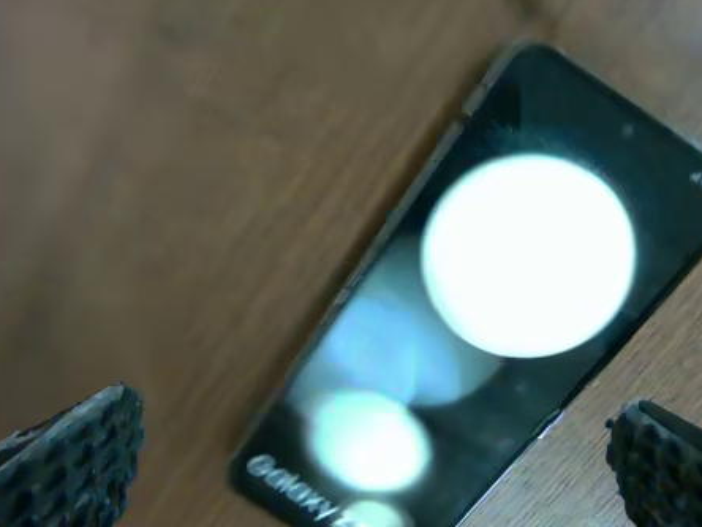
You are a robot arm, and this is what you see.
In the wrist cam view, is the phone at pixel [566, 208] up or down from where the gripper points, and by how much, in mm? No need to be exact.
Answer:
18 millimetres up.
How far must I push the gripper forward so the fingertips line up with the phone at pixel [566, 208], in mm? No need to be exact.
Answer:
63 millimetres.
Tell me the sideways offset of the phone at pixel [566, 208] relative to the end effector. [mm] No need to be exact.
Answer:
51 millimetres right.
